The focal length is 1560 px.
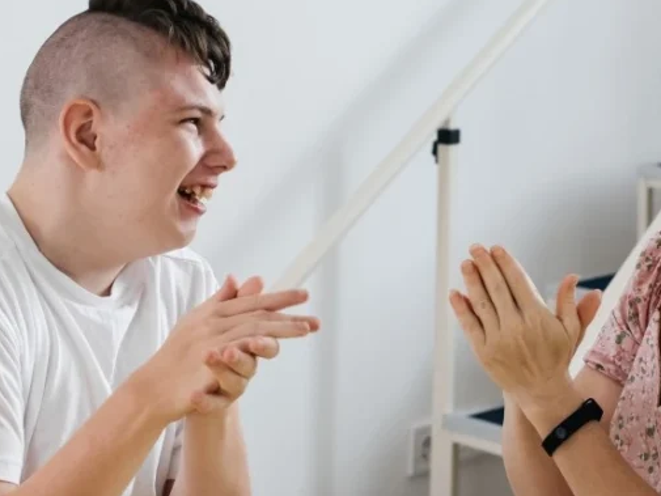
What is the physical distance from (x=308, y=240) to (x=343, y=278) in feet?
0.43

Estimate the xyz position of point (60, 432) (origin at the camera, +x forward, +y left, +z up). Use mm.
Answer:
(1664, 286, -196)

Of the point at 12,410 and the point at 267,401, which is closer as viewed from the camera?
the point at 12,410

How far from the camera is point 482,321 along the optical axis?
5.13 feet

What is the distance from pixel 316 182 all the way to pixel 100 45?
1431mm

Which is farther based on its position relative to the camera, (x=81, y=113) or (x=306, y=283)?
(x=306, y=283)

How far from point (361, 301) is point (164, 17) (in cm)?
157

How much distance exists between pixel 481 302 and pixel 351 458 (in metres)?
1.73

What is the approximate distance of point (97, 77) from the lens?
1.68 meters

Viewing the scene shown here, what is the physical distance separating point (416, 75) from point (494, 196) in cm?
36

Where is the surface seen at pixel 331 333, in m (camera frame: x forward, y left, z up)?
(3.18, 0.00, -0.17)

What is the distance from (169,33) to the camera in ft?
5.61

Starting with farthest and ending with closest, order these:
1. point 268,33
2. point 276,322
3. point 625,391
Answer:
point 268,33, point 625,391, point 276,322

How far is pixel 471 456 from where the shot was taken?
3.51 metres

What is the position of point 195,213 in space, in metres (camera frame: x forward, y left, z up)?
(1.74, 0.15, 0.04)

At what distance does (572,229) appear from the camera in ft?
12.0

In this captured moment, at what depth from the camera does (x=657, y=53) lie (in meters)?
3.83

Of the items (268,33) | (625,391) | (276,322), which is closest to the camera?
(276,322)

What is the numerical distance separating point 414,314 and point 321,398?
302mm

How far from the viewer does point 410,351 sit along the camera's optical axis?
3.34m

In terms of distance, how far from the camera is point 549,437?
1.56 metres

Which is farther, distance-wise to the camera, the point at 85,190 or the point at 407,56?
the point at 407,56

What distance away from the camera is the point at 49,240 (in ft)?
5.60
